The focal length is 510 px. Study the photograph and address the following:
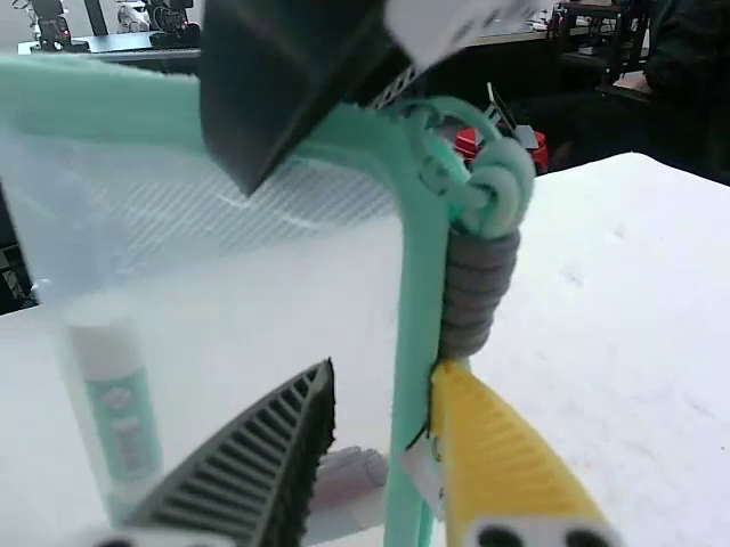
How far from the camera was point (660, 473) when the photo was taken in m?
0.295

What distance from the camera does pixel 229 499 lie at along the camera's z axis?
0.276ft

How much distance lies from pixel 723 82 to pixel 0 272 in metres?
1.850

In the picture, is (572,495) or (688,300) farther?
(688,300)

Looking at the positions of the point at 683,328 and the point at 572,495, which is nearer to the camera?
the point at 572,495

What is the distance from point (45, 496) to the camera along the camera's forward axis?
0.297 m

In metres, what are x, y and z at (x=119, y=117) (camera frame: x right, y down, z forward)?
(-0.063, -0.041, 0.133)

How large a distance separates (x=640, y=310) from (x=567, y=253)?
100 millimetres

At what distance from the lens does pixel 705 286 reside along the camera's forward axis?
1.486 feet

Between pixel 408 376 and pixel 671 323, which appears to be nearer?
pixel 408 376

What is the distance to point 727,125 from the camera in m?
1.173

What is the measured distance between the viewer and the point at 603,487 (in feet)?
0.950

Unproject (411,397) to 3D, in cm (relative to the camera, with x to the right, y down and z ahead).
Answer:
(1.2, 3.2, 13.5)

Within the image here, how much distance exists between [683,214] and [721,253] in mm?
86

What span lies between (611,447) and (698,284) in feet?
0.740

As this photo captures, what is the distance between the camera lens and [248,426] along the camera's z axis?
0.338 ft

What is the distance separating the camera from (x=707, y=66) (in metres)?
1.198
